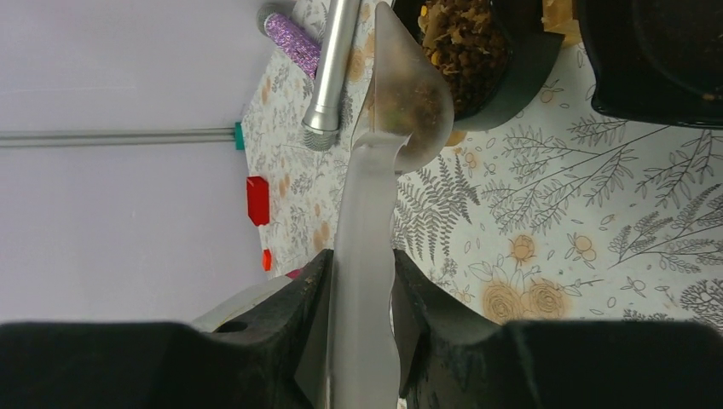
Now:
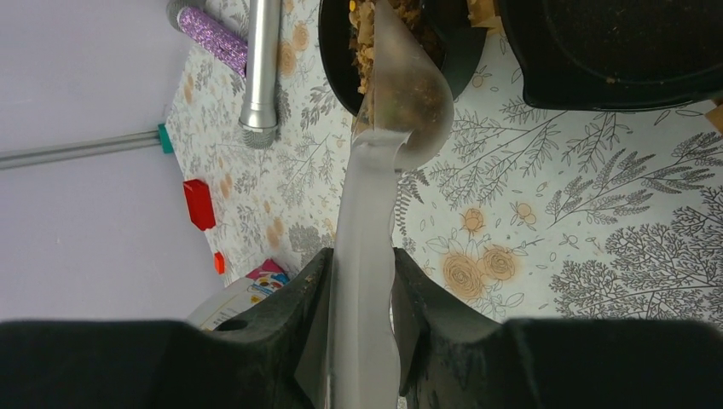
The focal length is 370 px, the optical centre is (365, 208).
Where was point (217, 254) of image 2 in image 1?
[266, 251]
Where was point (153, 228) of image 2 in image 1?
[214, 217]
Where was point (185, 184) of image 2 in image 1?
[248, 180]
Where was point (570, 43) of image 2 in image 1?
[661, 52]
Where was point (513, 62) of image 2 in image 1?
[589, 76]
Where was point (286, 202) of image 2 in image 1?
[336, 207]
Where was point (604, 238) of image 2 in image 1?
[679, 289]
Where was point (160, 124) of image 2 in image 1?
[237, 122]
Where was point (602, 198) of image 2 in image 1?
[682, 241]
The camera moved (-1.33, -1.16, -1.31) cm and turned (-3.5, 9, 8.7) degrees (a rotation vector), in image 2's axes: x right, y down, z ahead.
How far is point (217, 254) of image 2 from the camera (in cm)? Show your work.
In image 1: (266, 251)
Lens distortion: small
With the camera's turn undone = (266, 251) rotated by (3.5, -9, -8.7) degrees = (208, 250)
Disparity in x = 208 - 217 = -9 px, too small to triangulate
Depth: about 85.0 cm
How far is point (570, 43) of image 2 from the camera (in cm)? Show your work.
In image 1: (661, 52)
Lens distortion: small
With the camera's turn undone = (661, 52) rotated by (3.5, -9, -8.7) degrees = (557, 6)
Disparity in y = 6 - 43 = -37 px
Pixels from centre = 6 - 208 = -202 px
Depth = (focal length * move down - pixels from centre * move ahead) / disparity = (370 * (-1.16) - (-202) * (-1.31)) / (-37) = (-429.2 - 264.62) / (-37) = -693.82 / (-37) = 18.8 cm
